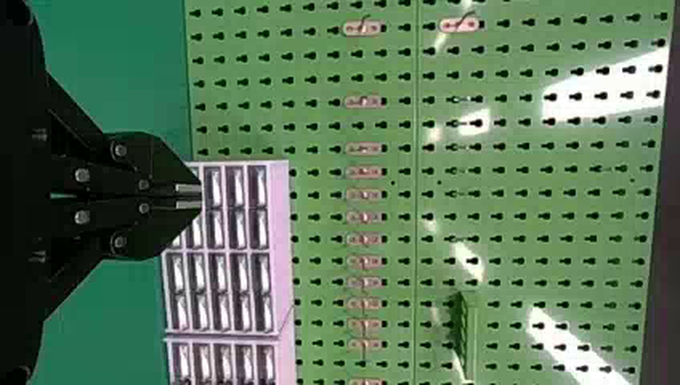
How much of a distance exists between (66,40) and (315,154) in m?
0.447

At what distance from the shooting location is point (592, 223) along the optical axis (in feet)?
2.394

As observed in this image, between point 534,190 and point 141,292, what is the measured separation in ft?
2.609

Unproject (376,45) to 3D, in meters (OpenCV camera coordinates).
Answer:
(0.077, -0.312, 0.721)

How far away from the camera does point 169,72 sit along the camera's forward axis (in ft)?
2.253

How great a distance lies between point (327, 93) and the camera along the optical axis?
2.429 feet

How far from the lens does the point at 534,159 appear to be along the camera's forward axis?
72.4 centimetres

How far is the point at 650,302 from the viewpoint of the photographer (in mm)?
809

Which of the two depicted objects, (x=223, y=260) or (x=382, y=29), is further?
(x=382, y=29)

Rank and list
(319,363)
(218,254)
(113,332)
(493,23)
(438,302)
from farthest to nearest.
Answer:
(319,363) → (438,302) → (493,23) → (218,254) → (113,332)

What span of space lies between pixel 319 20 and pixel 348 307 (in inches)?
24.83

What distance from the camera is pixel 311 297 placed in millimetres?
796

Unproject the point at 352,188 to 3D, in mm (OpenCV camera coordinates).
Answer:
(28, -15, 760)

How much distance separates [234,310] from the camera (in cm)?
64.9

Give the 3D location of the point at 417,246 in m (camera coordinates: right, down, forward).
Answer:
(0.173, 0.113, 0.764)

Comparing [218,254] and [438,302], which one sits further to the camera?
[438,302]

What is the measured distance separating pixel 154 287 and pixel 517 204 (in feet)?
2.450

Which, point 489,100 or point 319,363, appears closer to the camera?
point 489,100

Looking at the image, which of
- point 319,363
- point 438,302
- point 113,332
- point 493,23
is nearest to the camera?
point 113,332

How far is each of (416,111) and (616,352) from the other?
69.0cm

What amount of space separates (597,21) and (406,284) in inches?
26.16

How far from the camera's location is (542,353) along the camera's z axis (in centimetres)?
77.0

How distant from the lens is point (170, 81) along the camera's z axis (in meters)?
0.691
